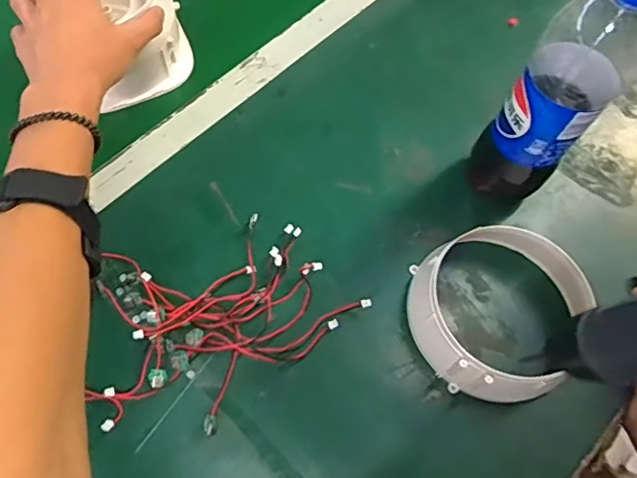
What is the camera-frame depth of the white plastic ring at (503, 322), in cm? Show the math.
Opposite edges: (405, 305), (597, 305)
Physical size parallel to the image plane ≈ 14.7 cm
Size in pixels = 597 − 405 = 192 px
Focal length ≈ 560 px
Depth = focal length × physical size / size in pixels = 560 × 14.7 / 192 = 42.9 cm
